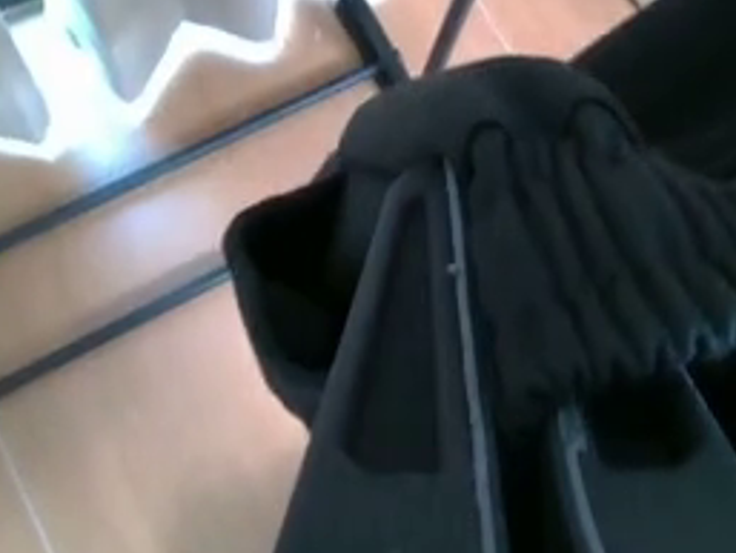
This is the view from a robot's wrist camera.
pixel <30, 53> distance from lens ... 125.7 cm
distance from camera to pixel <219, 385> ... 119.9 cm
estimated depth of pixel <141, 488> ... 116.4 cm
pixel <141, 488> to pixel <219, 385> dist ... 15.2 cm
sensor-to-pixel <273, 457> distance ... 118.8 cm
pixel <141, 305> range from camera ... 120.7 cm
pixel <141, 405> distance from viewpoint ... 118.4 cm
